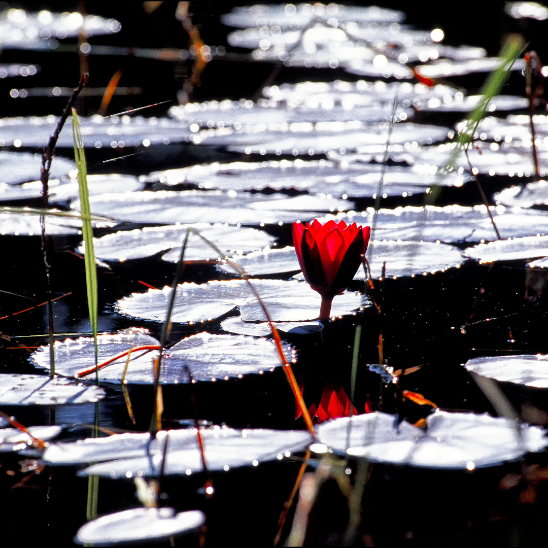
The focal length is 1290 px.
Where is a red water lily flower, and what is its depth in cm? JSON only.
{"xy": [329, 256], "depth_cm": 154.7}
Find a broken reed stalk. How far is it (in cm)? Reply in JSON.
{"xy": [44, 204], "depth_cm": 149.9}
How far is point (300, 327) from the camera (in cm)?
157.2
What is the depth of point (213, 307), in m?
1.64
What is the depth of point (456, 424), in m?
1.31
